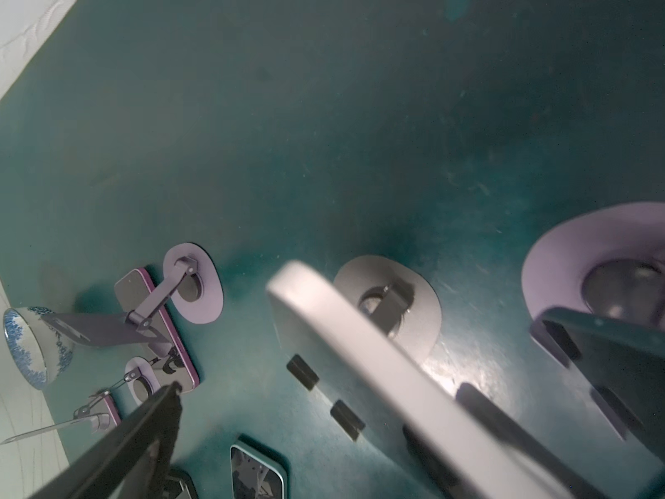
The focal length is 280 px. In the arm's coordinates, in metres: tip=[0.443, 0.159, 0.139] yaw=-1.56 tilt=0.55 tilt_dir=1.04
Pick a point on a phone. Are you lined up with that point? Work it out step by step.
Phone: pixel (259, 479)
Where the gripper would land: (392, 288)
Gap right in the picture ≈ -0.130 m
Gap up in the picture ≈ -0.229 m
Picture right, in the arm's axes = (cos(yaw), sin(yaw)) = (cos(-1.56), sin(-1.56)) = (0.011, -1.000)
Picture up, in the arm's axes = (-sin(yaw), cos(yaw)) = (1.000, 0.011)
Move = gap right × picture right + gap up × picture up = -0.130 × (0.011, -1.000) + (-0.229) × (1.000, 0.011) = (-0.230, 0.127) m
New position = tip + move = (0.443, 0.159) + (-0.230, 0.127) = (0.213, 0.286) m
Distance to move = √((-0.230)² + 0.127²) = 0.263 m
Lined up (within 0.02 m)? 0.263 ≥ 0.02, so no
